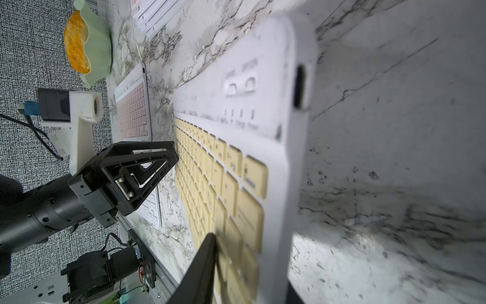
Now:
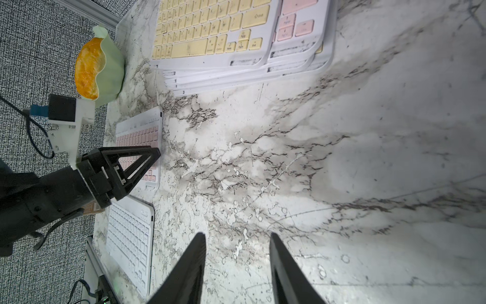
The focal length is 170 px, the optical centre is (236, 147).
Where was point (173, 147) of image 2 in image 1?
[156, 89]
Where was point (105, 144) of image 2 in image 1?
[111, 121]
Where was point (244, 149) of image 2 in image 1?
[205, 55]
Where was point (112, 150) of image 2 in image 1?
moved
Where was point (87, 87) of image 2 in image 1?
[79, 61]
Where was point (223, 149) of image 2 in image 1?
[191, 65]
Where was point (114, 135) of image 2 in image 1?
[115, 104]
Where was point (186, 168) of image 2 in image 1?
[168, 102]
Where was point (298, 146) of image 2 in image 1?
[245, 22]
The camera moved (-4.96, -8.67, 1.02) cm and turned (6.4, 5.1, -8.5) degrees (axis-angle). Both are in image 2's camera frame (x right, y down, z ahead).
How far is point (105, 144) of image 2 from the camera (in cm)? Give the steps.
Match in image 1: (111, 121)
Lens distortion: small
Without the rotation = (111, 121) rotated by (-6.4, -5.1, 8.5) degrees = (93, 119)
Disparity in y = 119 - 144 = -25 px
Pixels from centre = 119 - 147 = -28 px
Depth = (focal length · move down - pixels from centre · move ahead) / disparity = (170 · (-8.67) - (-28) · 1.02) / (-25) = (-1473.9 - (-28.56)) / (-25) = -1445.34 / (-25) = 57.8 cm
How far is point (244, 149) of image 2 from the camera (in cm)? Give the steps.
Match in image 1: (205, 55)
Lens distortion: small, but non-square pixels can throw off triangulation
Depth by eye ≈ 19.8 cm
